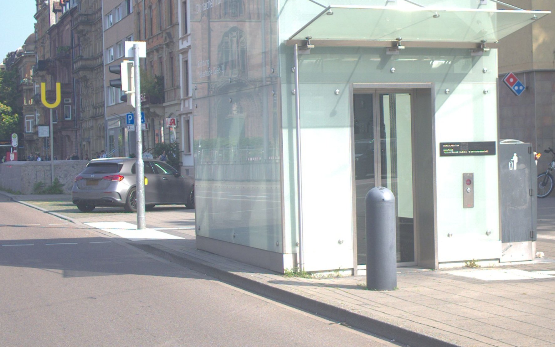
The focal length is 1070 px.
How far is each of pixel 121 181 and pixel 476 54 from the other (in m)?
16.5

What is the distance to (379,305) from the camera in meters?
10.3

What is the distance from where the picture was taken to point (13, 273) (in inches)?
560

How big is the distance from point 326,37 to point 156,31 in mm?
63047

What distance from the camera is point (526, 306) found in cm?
1013

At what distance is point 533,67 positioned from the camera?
91.6ft

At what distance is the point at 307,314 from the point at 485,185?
11.4 feet

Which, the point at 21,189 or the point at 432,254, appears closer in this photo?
the point at 432,254

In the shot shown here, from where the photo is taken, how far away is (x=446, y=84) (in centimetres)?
1248

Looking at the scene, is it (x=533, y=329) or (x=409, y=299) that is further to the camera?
(x=409, y=299)

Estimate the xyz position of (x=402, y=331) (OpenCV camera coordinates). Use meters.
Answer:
(1.03, 1.29, 8.85)

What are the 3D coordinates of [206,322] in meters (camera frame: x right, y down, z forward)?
(-0.66, 1.37, 9.94)

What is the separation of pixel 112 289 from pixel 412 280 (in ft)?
11.5

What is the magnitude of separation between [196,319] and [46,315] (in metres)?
1.53

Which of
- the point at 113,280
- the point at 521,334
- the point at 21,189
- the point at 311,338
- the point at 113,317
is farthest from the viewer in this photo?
the point at 21,189

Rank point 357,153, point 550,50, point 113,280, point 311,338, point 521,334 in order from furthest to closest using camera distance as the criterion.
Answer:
1. point 550,50
2. point 113,280
3. point 357,153
4. point 311,338
5. point 521,334

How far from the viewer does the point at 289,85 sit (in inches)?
462

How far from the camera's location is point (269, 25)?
12157 millimetres

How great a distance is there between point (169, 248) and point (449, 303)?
7.82 meters

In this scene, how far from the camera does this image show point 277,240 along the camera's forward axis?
1233 centimetres

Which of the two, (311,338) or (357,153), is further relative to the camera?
(357,153)

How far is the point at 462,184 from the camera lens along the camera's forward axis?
12.5 metres

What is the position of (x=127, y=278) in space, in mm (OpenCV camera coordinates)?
(-1911, 1323, 13641)
